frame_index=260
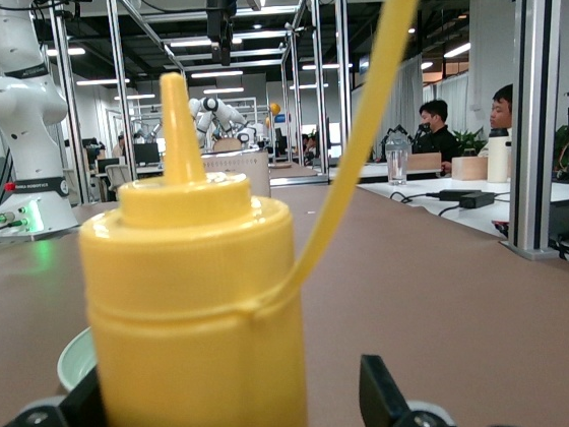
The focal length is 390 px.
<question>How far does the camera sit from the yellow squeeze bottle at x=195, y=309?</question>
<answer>around 9 centimetres</answer>
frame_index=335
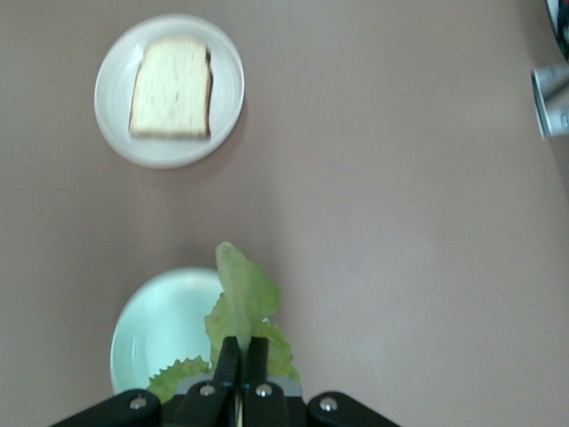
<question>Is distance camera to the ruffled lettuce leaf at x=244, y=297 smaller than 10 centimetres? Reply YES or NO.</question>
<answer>NO</answer>
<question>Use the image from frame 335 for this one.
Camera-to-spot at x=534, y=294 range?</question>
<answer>around 46 centimetres</answer>
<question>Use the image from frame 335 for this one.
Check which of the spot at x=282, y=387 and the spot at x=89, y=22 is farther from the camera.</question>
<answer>the spot at x=89, y=22</answer>
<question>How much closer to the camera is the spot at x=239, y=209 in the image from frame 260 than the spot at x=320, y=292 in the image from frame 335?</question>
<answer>38 centimetres</answer>
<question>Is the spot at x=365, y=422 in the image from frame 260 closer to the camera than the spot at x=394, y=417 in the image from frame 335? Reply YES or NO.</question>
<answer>YES</answer>
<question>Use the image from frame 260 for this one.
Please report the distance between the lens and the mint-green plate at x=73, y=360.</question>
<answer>around 32 centimetres</answer>
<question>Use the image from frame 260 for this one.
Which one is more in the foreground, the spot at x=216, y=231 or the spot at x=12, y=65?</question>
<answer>the spot at x=216, y=231</answer>
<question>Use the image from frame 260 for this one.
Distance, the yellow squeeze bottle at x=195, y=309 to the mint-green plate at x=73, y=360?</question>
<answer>around 29 centimetres</answer>
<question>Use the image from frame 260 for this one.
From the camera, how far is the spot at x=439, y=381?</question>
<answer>around 30 centimetres</answer>
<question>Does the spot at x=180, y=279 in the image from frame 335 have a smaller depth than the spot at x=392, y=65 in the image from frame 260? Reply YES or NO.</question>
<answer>NO</answer>
